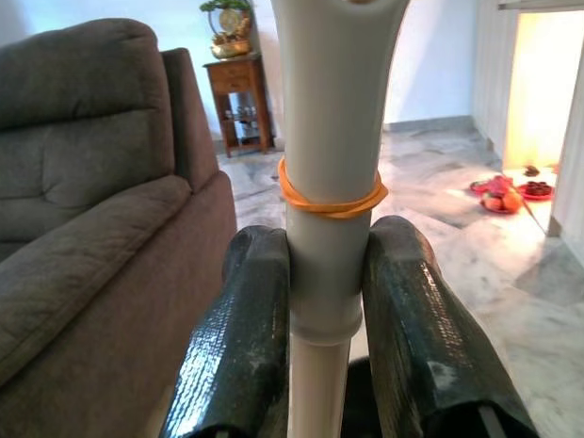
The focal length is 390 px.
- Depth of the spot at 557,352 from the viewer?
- It's about 96.9 centimetres away.
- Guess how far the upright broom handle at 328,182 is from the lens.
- I'd say 7.7 centimetres.
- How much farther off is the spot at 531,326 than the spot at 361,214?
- Depth difference is 97.1 centimetres.
